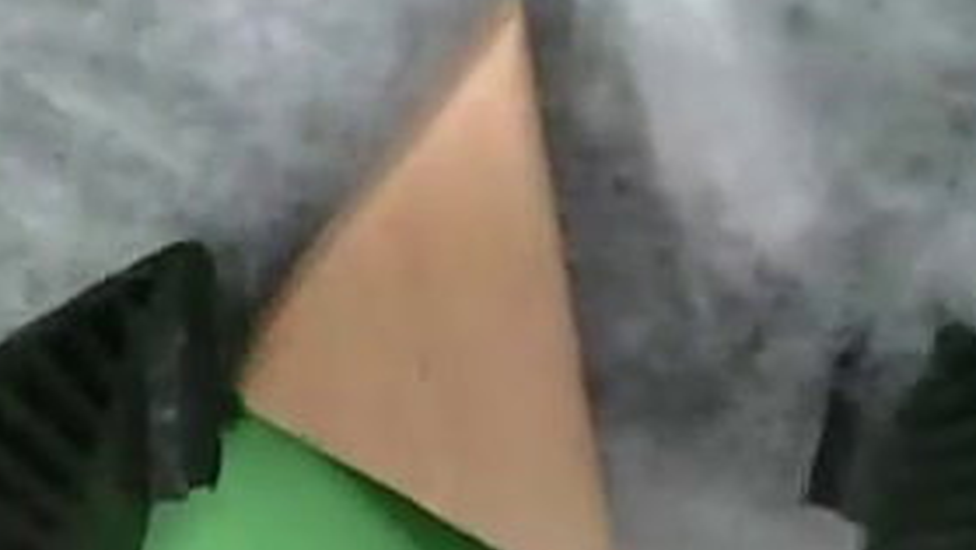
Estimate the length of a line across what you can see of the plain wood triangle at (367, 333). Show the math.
True size ≈ 2.4 cm
Endpoints: (251, 353), (571, 299)
Size in the image = sqrt((571 - 251)^2 + (353 - 299)^2) = 325 px
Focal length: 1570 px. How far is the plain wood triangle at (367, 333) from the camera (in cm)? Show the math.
Distance from the camera = focal length * true size / size in the image = 1570 * 2.4 / 325 = 11.6 cm
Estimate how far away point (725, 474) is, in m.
0.127
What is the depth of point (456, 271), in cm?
11.1
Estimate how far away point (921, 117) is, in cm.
11.0
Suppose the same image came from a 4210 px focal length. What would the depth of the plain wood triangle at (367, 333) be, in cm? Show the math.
Distance from the camera = focal length * true size / size in the image = 4210 * 2.4 / 325 = 31.1 cm
